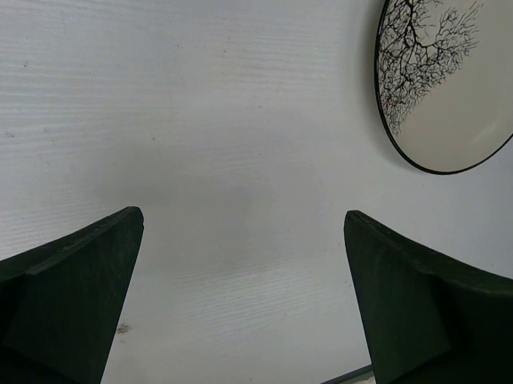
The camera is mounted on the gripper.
For alignment with the cream plate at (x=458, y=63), would you move the gripper left or right? Answer in a sentence.
The answer is right.
how far do the fingers have to go forward to get to the cream plate
Answer in a sentence.
That'd be 7.6 inches.
